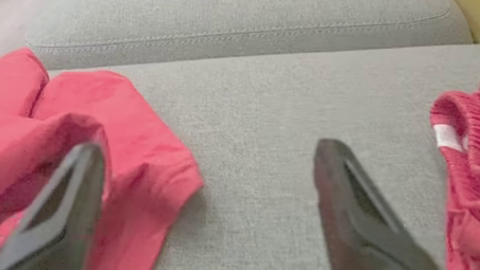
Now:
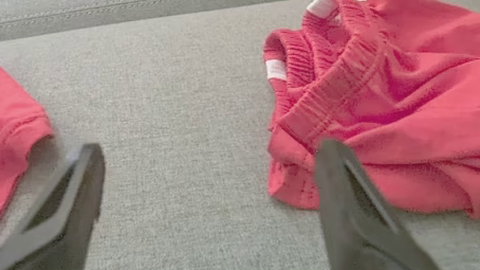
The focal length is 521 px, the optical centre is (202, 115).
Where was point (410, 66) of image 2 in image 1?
out of view
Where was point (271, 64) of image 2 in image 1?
[440, 129]
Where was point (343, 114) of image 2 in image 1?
out of view
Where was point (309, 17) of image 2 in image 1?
out of view
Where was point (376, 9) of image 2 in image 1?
out of view
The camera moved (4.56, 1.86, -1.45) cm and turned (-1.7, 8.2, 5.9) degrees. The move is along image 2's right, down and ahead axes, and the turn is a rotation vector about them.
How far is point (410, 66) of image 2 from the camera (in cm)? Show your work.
In image 1: out of view, so can't triangulate
Estimated depth ≈ 25.7 cm
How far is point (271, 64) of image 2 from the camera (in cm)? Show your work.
In image 1: (440, 129)
Lens distortion: small
Without the rotation = (440, 129) rotated by (1.7, -8.2, -5.9) degrees = (354, 94)
Shift in x = 354 - 271 = 83 px
Pixels from centre = 354 - 202 = 152 px
Depth = (focal length * move right - pixels from centre * move ahead) / shift = (521 * 4.56 - 152 * (-1.45)) / 83 = (2375.76 - (-220.4)) / 83 = 2596.16 / 83 = 31.3 cm
